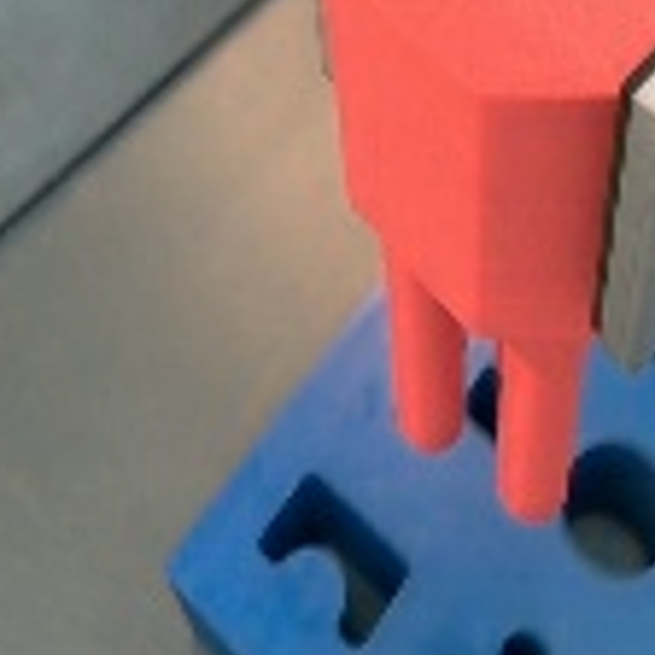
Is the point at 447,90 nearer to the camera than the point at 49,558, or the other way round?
The point at 447,90
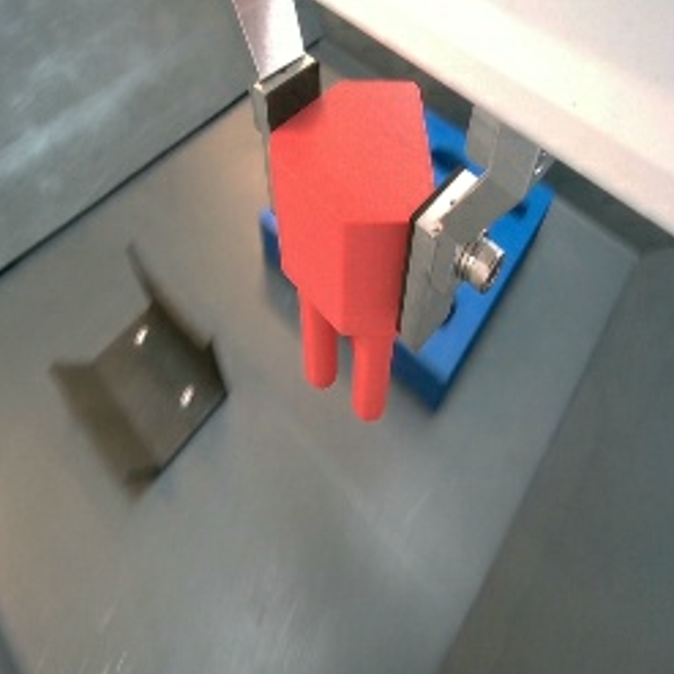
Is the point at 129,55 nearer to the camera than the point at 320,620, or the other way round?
The point at 320,620
